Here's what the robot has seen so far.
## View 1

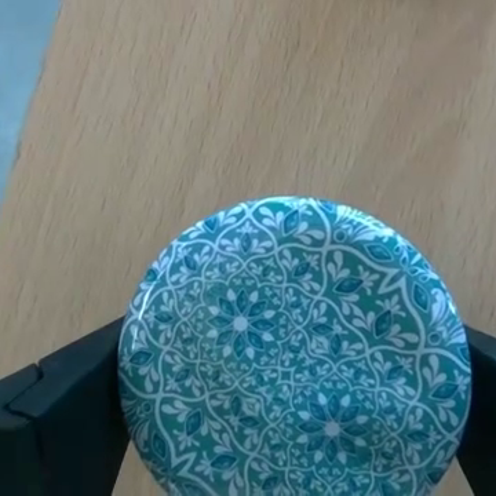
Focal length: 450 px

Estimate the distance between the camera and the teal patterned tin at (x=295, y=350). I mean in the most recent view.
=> I'd say 3.0 inches.
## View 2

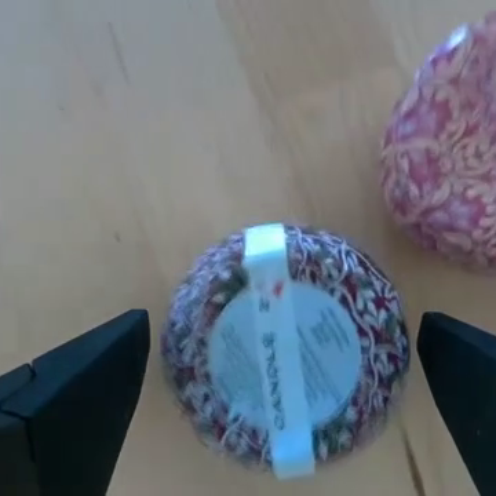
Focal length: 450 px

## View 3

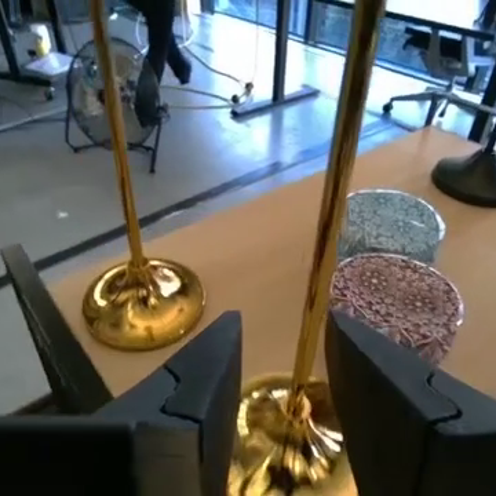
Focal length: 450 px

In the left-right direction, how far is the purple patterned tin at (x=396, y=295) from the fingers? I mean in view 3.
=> About 2.4 inches right.
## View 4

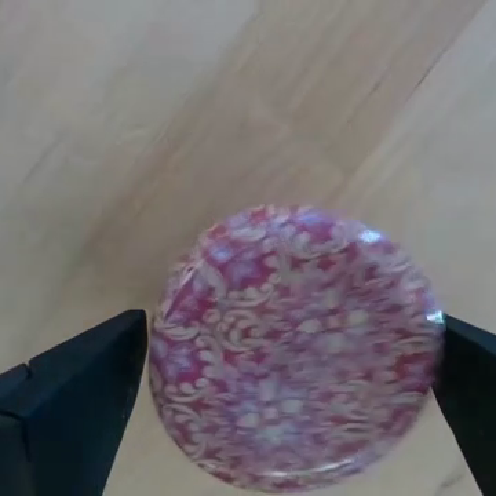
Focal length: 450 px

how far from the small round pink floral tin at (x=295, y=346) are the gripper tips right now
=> Distance is 0.8 inches.
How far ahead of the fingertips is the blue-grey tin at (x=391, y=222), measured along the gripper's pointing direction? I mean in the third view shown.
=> 5.8 inches ahead.
